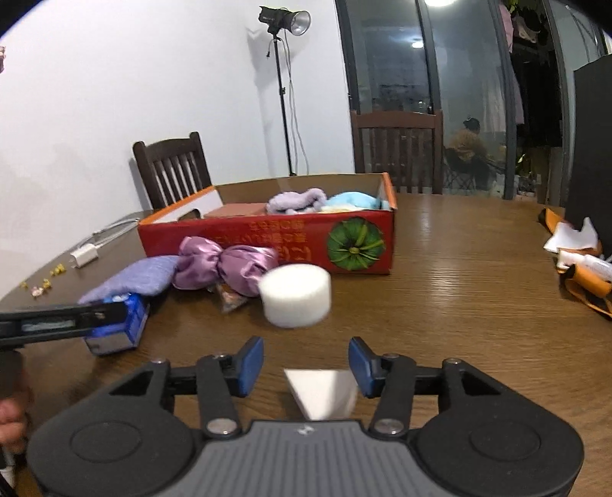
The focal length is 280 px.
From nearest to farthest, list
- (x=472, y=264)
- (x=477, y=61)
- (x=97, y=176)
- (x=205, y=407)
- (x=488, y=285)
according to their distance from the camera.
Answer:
(x=205, y=407), (x=488, y=285), (x=472, y=264), (x=97, y=176), (x=477, y=61)

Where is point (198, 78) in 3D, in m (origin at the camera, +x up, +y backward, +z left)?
(0.956, -1.052, 0.523)

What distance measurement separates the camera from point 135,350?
221 millimetres

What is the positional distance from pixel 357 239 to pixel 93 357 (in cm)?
29.0

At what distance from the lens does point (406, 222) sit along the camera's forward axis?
0.42m

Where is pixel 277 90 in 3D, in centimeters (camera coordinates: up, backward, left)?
(126.1, -162.9, 20.4)

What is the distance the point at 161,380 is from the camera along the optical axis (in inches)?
2.90

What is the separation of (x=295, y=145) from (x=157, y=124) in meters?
1.07

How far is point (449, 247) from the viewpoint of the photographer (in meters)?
0.33

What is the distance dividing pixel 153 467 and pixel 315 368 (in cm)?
16.0

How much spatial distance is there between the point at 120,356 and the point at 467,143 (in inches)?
85.20

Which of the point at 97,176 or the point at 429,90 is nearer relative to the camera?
the point at 97,176

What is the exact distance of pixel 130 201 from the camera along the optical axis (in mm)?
819

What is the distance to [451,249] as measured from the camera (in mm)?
327

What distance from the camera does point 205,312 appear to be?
266mm

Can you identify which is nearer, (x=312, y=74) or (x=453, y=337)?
(x=453, y=337)

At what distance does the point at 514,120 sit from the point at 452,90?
491 mm

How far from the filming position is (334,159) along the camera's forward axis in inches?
71.29

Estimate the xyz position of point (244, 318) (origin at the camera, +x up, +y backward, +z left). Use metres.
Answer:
(-0.038, -0.252, 0.057)

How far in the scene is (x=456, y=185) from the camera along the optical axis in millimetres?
1802

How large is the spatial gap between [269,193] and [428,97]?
1729 millimetres

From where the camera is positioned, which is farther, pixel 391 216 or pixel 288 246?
pixel 288 246

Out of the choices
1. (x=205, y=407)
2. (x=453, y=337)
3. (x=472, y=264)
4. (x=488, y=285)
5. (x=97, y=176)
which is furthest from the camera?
(x=97, y=176)
